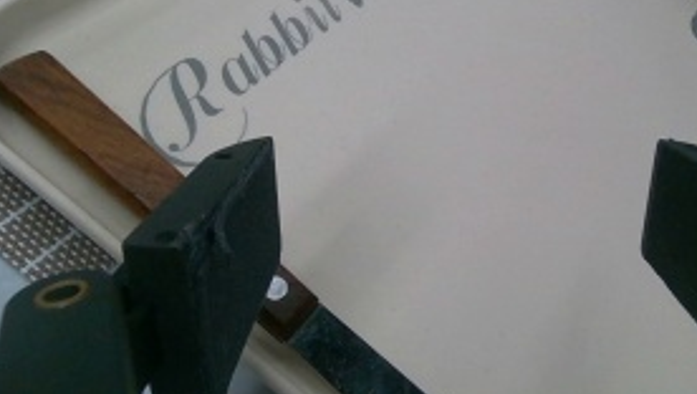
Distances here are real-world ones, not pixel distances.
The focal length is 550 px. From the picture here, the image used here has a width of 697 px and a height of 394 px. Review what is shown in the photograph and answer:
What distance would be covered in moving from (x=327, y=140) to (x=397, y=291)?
51mm

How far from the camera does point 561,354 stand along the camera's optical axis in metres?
0.158

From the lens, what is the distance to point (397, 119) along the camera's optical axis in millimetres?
182

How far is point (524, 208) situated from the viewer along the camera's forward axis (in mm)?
179

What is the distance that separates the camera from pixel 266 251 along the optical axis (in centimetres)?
9.6

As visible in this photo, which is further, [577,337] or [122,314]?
[577,337]

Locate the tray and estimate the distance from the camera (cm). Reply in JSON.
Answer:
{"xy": [503, 92], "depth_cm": 20.0}

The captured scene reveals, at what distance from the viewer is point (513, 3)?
0.226 m

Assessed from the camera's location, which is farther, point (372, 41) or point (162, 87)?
point (372, 41)

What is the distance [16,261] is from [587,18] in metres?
0.231

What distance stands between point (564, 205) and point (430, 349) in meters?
0.073

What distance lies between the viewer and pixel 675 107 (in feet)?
0.734

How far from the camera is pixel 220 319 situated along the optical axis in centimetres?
7.7

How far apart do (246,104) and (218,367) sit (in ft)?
0.354

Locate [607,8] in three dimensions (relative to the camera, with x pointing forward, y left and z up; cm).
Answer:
(24.2, -12.2, 8.9)

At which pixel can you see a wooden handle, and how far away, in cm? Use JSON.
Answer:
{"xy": [109, 145], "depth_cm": 14.2}

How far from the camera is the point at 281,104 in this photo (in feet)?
0.569

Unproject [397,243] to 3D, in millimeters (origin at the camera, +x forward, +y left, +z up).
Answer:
(162, -15, -14)

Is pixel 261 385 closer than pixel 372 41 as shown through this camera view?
Yes
